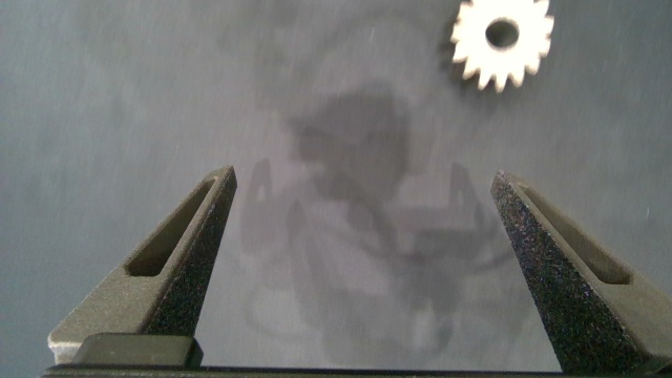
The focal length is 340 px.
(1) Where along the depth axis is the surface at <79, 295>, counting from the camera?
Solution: 19.9cm
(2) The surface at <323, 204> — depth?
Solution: 18.6cm
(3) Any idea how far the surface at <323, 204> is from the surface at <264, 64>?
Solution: 7.8cm
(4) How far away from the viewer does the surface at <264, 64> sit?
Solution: 16.9cm
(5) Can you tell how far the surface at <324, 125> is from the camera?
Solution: 17.6cm
